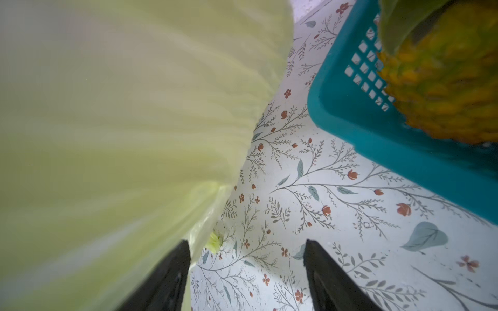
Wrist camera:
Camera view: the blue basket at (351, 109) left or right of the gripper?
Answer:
right
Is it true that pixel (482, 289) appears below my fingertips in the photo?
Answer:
yes
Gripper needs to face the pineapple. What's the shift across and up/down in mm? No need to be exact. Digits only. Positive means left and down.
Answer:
(-105, -82)
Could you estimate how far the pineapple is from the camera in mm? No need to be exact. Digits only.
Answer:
96
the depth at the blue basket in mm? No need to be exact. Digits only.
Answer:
168
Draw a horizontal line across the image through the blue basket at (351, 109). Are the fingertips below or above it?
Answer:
below
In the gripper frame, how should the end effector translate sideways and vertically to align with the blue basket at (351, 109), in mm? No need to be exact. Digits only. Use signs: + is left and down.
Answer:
(-100, -47)
